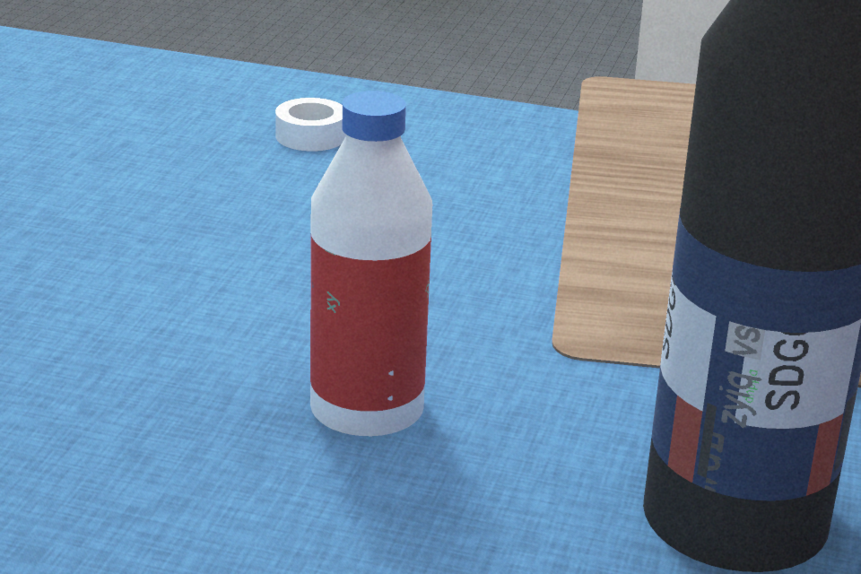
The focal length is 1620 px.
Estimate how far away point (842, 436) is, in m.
0.719
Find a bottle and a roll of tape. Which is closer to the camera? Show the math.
Bottle: at (369, 275), depth ≈ 77.3 cm
Roll of tape: at (309, 124), depth ≈ 111.1 cm
Compare the depths: 77.3 < 111.1
Closer: bottle
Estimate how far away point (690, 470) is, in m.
0.723
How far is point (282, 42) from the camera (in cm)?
391.1
